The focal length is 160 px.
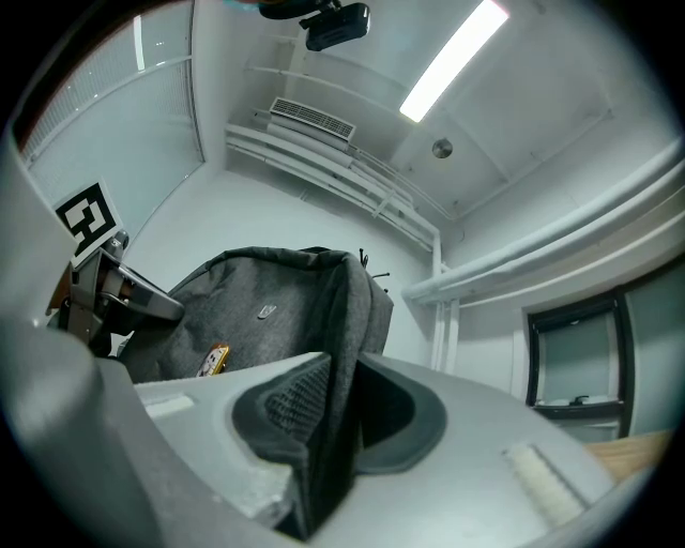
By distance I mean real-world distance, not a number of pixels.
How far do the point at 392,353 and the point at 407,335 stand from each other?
30.1cm

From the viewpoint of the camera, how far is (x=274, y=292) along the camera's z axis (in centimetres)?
17.6

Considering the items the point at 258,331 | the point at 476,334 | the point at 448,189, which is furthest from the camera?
the point at 448,189

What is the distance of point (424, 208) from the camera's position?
1909mm

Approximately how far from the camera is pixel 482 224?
1467mm

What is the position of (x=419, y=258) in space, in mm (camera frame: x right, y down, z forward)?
(1112, -225, 2222)

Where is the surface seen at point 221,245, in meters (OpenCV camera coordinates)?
(-1.162, -0.269, 1.308)

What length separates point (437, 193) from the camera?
1881 mm

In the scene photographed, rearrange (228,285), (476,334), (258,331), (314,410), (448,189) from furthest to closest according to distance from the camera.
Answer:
1. (448,189)
2. (476,334)
3. (228,285)
4. (258,331)
5. (314,410)

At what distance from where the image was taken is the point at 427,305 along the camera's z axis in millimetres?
2014

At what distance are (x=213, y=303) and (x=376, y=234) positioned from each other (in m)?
2.052

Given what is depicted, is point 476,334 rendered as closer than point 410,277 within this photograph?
Yes

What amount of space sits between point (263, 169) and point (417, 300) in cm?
257.5

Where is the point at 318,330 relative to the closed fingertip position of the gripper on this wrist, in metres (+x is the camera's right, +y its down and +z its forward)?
(-0.015, -0.002, 0.033)

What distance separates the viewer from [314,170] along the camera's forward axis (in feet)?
5.029

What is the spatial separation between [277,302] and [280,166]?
6.345ft

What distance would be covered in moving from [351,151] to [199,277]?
6.439ft

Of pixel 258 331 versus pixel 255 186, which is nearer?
pixel 258 331

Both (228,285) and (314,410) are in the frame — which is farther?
(228,285)

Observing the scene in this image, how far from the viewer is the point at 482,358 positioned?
1095 millimetres

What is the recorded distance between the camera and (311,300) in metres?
0.160

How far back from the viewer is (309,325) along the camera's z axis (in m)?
0.147

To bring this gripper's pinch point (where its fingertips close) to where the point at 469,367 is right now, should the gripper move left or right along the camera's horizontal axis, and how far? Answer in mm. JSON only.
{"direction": "right", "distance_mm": 1195}

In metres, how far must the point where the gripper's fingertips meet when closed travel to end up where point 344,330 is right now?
0.016

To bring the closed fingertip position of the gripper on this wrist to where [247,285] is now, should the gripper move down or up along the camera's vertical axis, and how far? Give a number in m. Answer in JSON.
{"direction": "up", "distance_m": 0.039}

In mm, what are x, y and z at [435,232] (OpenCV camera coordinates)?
(1115, -498, 1765)

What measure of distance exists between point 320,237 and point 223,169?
156.8cm
